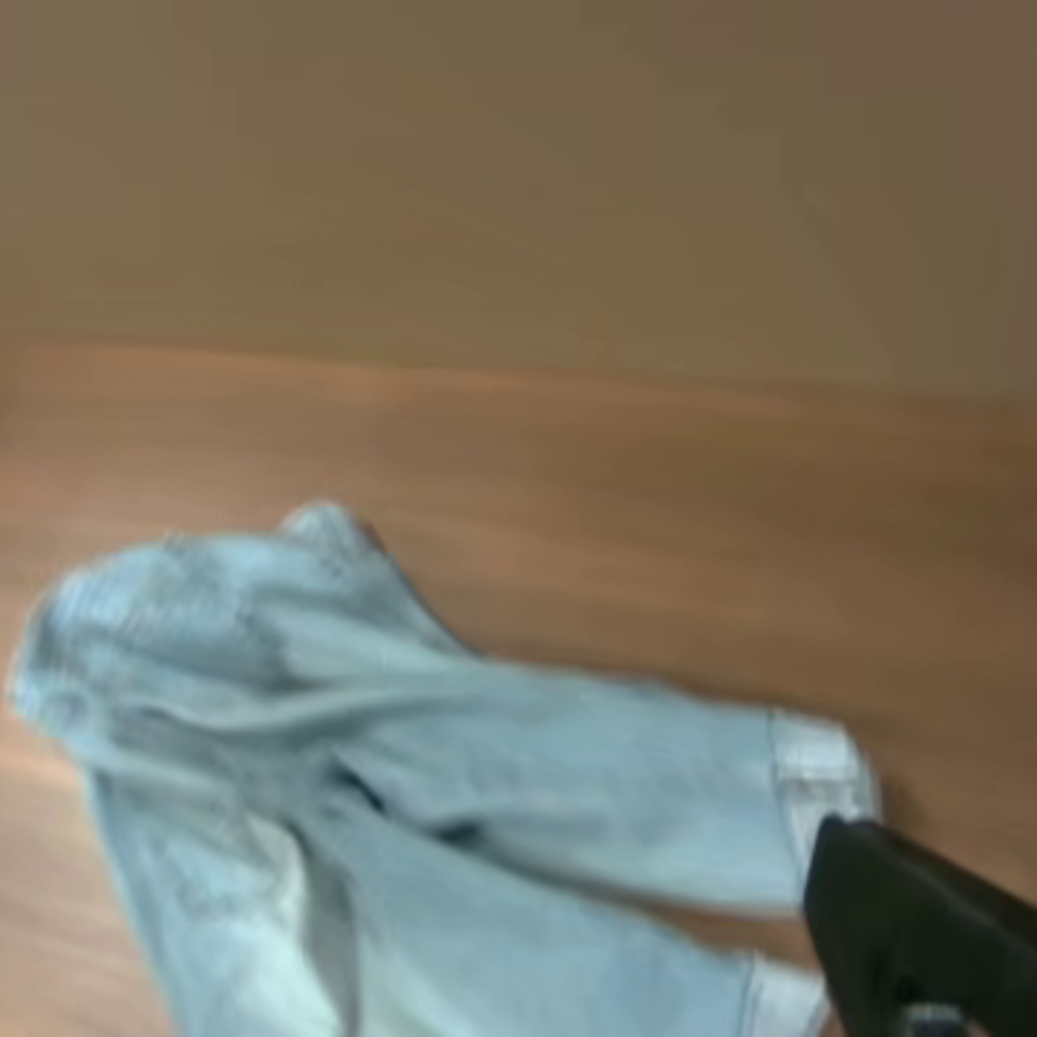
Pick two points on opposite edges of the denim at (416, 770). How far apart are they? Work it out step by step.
Real size ≈ 46.7 cm
Endpoints: (84, 770), (868, 770)
Size in pixels = 868 − 84 = 784 px
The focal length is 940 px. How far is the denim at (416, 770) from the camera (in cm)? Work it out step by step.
Distance = focal length × real size ÷ size in pixels = 940 × 46.7 ÷ 784 = 56.0 cm
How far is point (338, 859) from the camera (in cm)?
54.5
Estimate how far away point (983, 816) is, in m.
0.47
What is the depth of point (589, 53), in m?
0.47
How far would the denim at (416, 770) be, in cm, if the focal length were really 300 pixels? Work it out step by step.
Distance = focal length × real size ÷ size in pixels = 300 × 46.7 ÷ 784 = 17.9 cm
